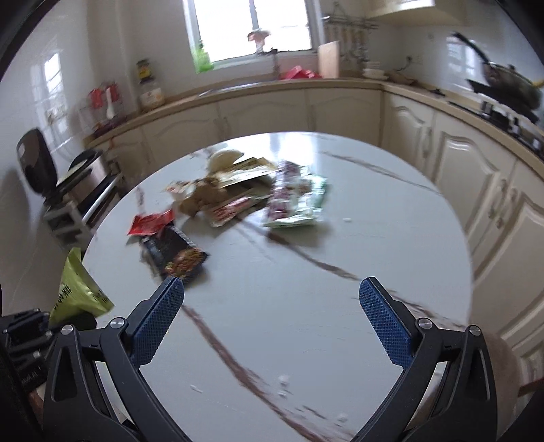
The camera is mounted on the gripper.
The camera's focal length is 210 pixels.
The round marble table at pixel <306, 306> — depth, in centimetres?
Looks like 14.7 cm.
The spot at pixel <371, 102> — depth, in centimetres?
Looks like 82.0 cm.
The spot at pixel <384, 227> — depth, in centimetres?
Looks like 19.3 cm.
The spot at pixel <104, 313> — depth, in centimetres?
Looks like 15.1 cm.
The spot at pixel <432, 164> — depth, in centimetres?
Looks like 60.6 cm.
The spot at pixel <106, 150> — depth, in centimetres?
Looks like 82.0 cm.
